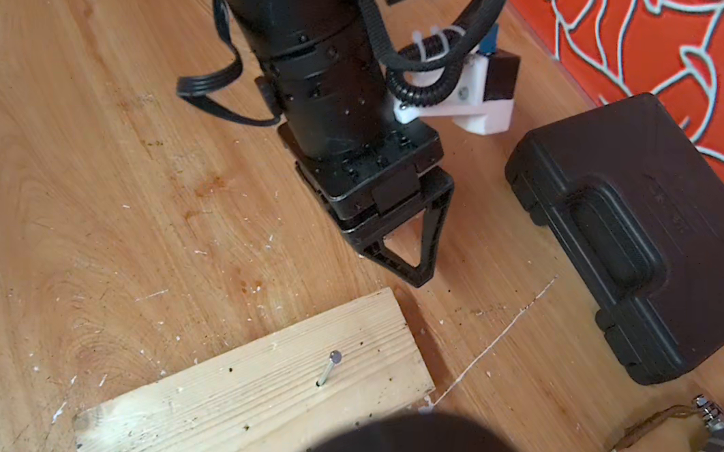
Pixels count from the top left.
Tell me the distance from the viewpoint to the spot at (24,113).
approx. 42.2 cm
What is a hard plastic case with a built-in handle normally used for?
It is used to store and carry tools or equipment.
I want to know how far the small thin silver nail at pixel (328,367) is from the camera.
approx. 31.2 cm
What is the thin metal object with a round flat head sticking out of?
The wooden board
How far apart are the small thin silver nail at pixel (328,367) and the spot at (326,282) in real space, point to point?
approx. 8.5 cm
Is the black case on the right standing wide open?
No, the black case is closed.
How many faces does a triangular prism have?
Five faces
